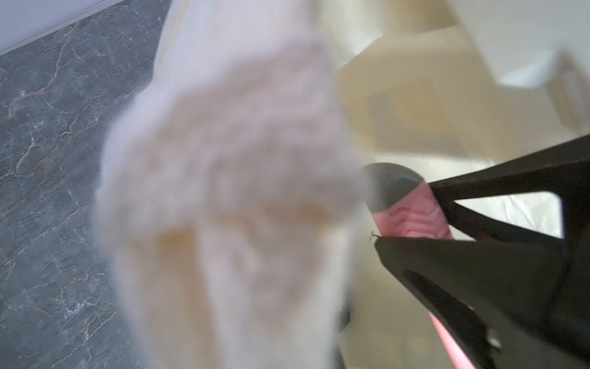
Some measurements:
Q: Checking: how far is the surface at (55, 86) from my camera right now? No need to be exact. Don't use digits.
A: Thirty-six centimetres.
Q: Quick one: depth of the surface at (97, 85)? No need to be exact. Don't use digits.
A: Thirty-six centimetres.
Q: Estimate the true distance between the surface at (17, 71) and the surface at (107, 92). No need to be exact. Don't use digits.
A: Thirteen centimetres.
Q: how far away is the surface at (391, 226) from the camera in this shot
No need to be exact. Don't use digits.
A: Ten centimetres.
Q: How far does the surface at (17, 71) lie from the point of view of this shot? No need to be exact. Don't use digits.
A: Thirty-seven centimetres.
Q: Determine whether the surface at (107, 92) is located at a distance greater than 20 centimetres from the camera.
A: Yes.
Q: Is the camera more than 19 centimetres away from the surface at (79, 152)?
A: Yes.
